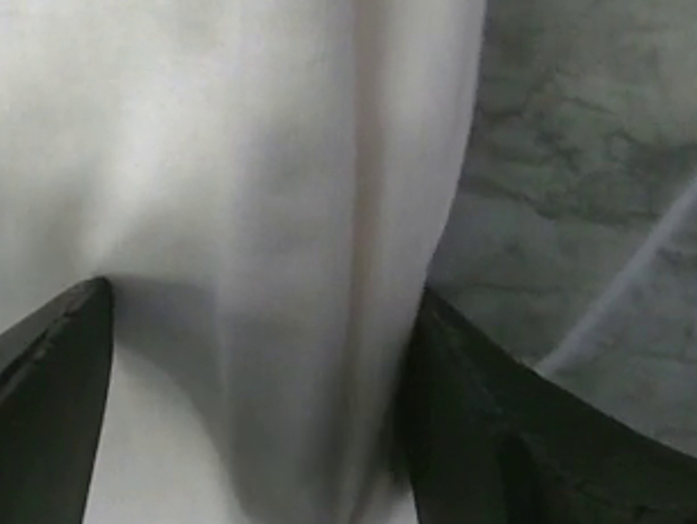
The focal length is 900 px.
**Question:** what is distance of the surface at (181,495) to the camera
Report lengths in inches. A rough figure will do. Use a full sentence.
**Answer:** The distance from the camera to the surface at (181,495) is 7 inches.

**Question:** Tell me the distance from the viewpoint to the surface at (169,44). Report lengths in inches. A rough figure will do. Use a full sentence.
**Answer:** The image puts the surface at (169,44) at a depth of 5 inches.

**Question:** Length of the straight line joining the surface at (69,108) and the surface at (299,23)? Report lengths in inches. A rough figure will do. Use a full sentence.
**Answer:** The Euclidean distance from the surface at (69,108) to the surface at (299,23) measures 2 inches.

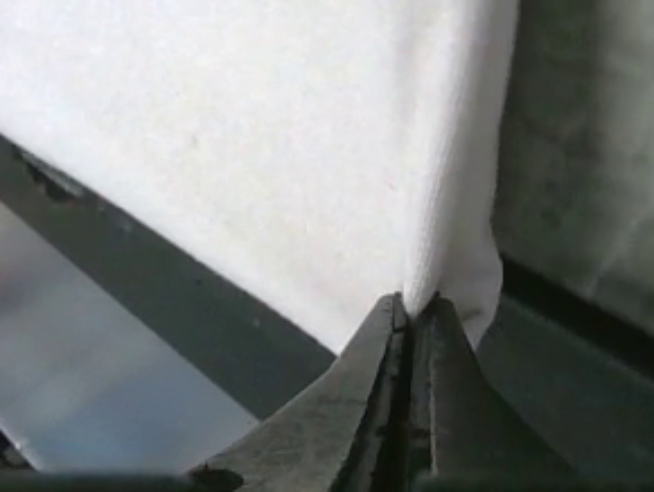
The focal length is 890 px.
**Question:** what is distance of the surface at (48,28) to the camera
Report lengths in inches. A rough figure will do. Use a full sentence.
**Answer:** The distance from the camera to the surface at (48,28) is 9 inches.

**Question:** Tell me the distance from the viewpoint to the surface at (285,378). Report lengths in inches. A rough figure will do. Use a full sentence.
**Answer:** The image puts the surface at (285,378) at a depth of 11 inches.

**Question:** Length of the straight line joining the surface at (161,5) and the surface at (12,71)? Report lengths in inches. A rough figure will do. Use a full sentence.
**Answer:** The Euclidean distance from the surface at (161,5) to the surface at (12,71) measures 3 inches.

